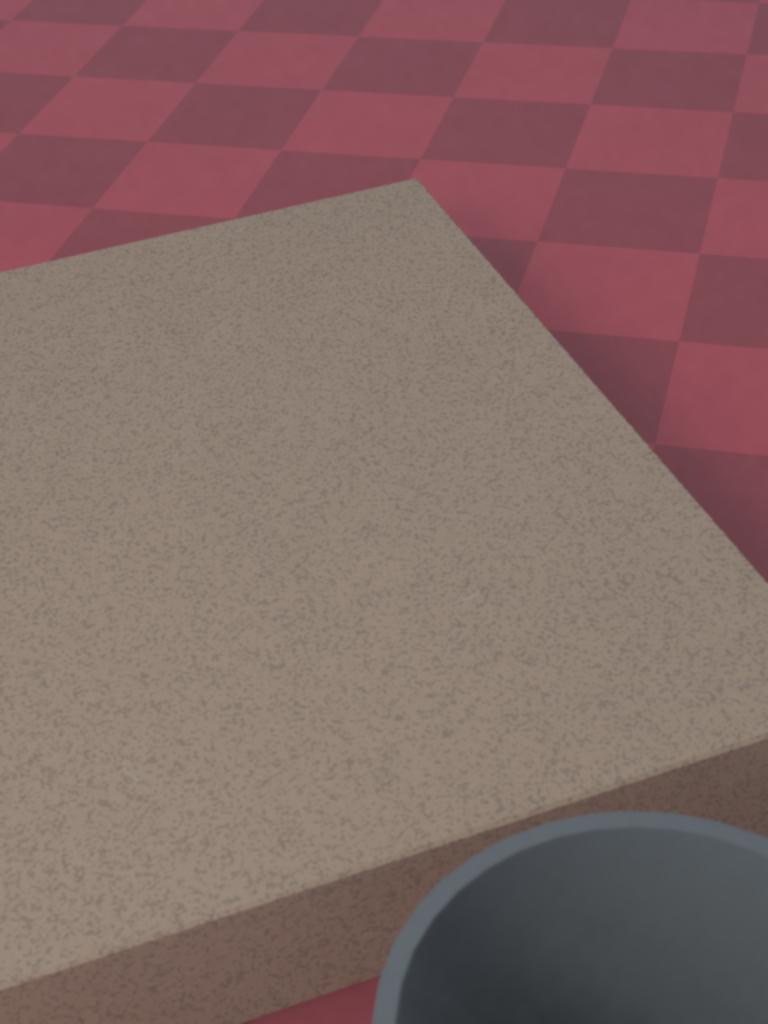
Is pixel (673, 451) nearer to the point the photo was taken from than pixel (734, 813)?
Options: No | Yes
No
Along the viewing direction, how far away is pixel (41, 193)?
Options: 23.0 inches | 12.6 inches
23.0 inches
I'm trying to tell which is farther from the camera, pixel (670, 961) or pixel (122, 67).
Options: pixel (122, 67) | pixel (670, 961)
pixel (122, 67)
